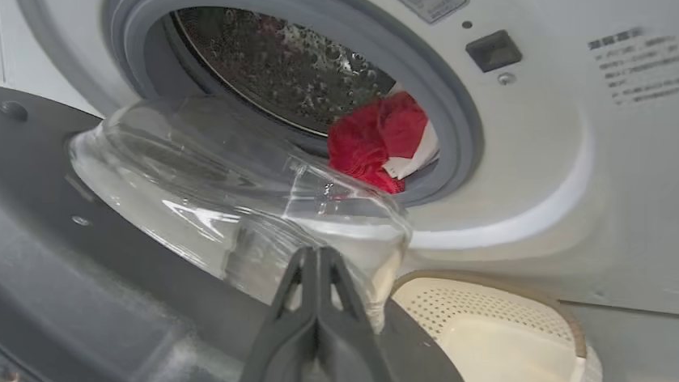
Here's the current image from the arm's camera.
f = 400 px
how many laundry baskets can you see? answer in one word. one
point 91,3 or the big white box-shaped washing machine at pixel 674,176 nearer to camera the big white box-shaped washing machine at pixel 674,176
Point 671,105 is how far from the camera? A rough figure will do. 19 cm
Tell me which of point 430,0 and point 435,278 is more distant from the lens. point 435,278
Point 671,322 — depth? A rough figure will do. 36 cm
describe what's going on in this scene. a front-loading washing machine stands with its round door hanging open, showing the clear bowl-shaped glass. some fabric sits at the drum opening, and a pale basket is next to the machine. a dark gripper pokes in from the bottom of the view.
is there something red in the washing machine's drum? yes, some red fabric
